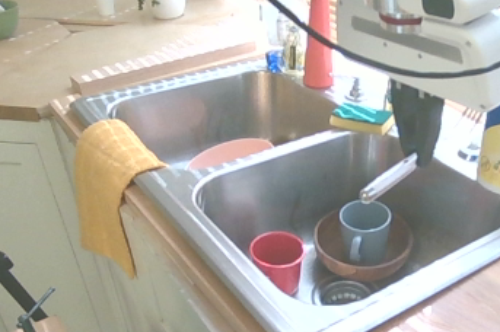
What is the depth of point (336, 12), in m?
0.570
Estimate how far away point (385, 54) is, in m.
0.546
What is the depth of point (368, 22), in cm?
54.5
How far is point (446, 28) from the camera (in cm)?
46.2
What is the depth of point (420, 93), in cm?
54.7
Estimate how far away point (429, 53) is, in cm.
50.1
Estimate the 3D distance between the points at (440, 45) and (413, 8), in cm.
4.4
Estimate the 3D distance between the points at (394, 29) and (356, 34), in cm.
5.3
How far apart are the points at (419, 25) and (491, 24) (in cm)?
7.2
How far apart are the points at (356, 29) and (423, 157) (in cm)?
14.4
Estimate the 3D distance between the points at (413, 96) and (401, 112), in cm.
2.3
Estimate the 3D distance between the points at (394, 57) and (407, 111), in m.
0.059
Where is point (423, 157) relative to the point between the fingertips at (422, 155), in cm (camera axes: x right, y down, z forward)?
-0.1, 0.5, -1.6
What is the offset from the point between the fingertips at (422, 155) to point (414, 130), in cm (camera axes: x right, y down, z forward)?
-1.1, -2.3, -2.2
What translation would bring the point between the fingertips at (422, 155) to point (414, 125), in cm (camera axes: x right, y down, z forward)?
-1.1, -2.6, -2.5
